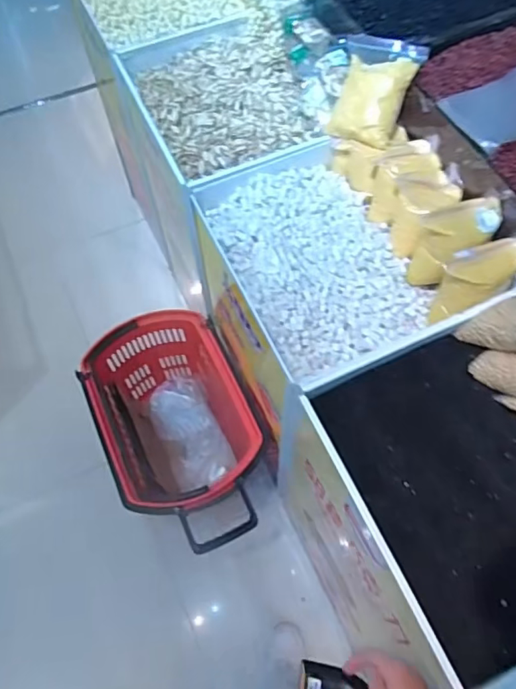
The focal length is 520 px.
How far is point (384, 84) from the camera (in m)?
0.899
